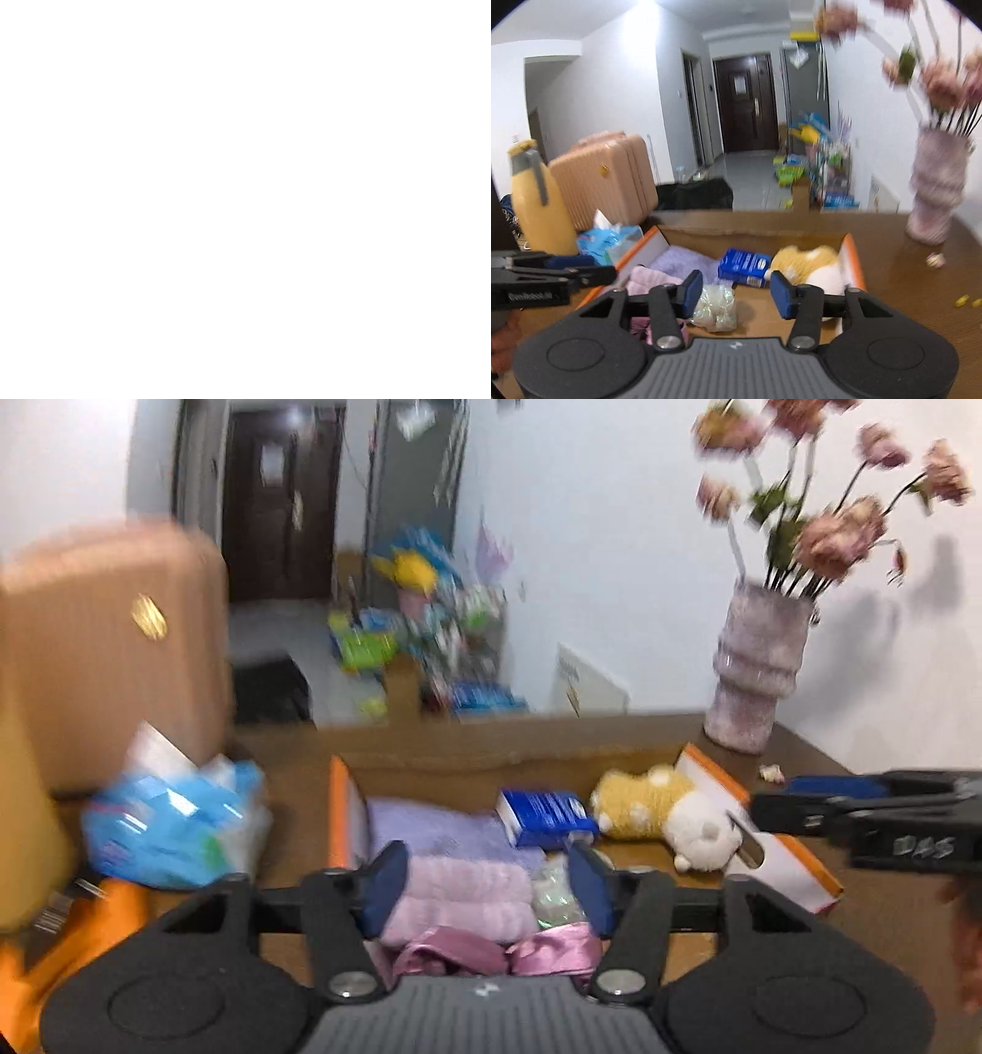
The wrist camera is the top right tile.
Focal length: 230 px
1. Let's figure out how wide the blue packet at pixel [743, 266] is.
The width across the blue packet at pixel [743, 266] works out to 7.1 cm.
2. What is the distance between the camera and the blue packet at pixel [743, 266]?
The blue packet at pixel [743, 266] is at a depth of 33.9 cm.
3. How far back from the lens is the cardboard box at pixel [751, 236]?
Relative to the camera, the cardboard box at pixel [751, 236] sits at a depth of 35.9 cm.
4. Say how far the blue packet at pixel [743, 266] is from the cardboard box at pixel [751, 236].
The actual distance between the blue packet at pixel [743, 266] and the cardboard box at pixel [751, 236] is close to 5.0 cm.
